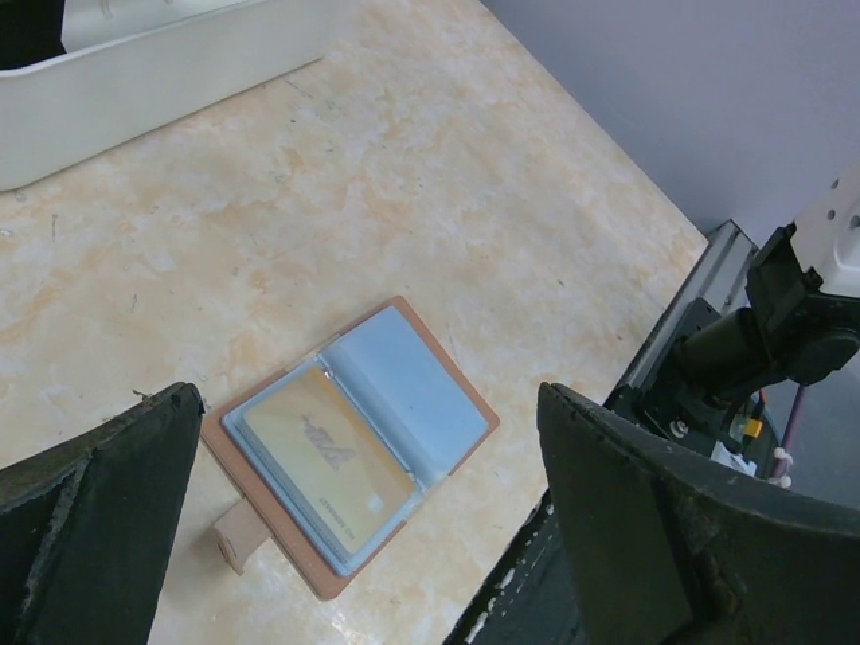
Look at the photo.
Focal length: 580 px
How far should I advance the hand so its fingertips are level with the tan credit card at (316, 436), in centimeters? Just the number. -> 6.6
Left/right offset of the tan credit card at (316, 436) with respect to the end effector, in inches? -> 1.0 left
